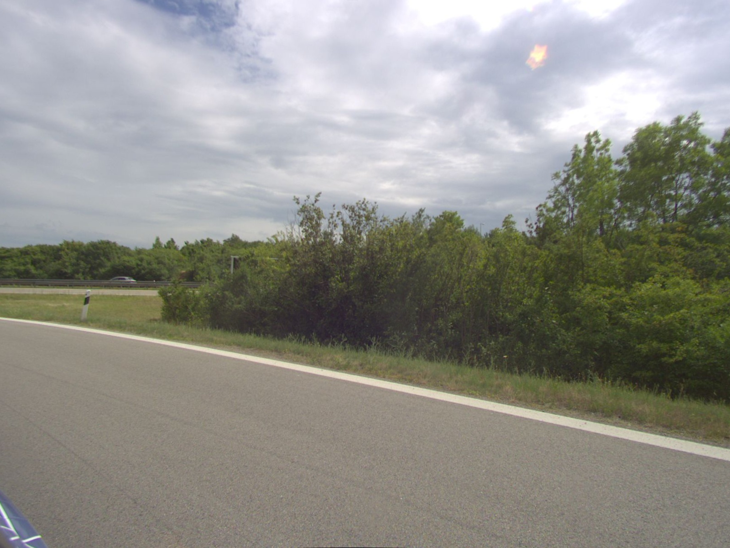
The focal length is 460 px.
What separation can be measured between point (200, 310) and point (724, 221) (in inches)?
861

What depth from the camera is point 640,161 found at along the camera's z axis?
622 inches

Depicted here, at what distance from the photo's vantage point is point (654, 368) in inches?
359

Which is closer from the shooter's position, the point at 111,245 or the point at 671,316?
the point at 671,316

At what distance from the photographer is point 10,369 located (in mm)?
7352

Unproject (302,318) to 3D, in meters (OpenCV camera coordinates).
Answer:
(-2.16, 1.49, 15.75)

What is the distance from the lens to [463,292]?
13139mm

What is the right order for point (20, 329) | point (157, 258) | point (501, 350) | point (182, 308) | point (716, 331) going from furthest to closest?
point (157, 258), point (182, 308), point (20, 329), point (501, 350), point (716, 331)

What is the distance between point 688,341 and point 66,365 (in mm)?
11549

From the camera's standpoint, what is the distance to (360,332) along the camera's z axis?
559 inches

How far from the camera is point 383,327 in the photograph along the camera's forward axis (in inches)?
528

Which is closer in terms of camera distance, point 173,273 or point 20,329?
point 20,329

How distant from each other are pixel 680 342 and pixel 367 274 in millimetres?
7612

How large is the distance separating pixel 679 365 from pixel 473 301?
481 centimetres

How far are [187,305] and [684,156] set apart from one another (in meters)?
21.1

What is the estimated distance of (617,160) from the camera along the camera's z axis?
16.2 m

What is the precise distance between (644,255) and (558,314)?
2413mm

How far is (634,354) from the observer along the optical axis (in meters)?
9.46

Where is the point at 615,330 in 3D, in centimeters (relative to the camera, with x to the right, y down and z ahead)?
(564, 124, 1039)

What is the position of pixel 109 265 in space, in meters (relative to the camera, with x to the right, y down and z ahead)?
(-39.72, -1.27, 70.00)

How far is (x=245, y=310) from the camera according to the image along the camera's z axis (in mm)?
16811

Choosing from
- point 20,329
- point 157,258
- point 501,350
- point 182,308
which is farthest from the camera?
point 157,258

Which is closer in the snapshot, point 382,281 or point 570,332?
point 570,332
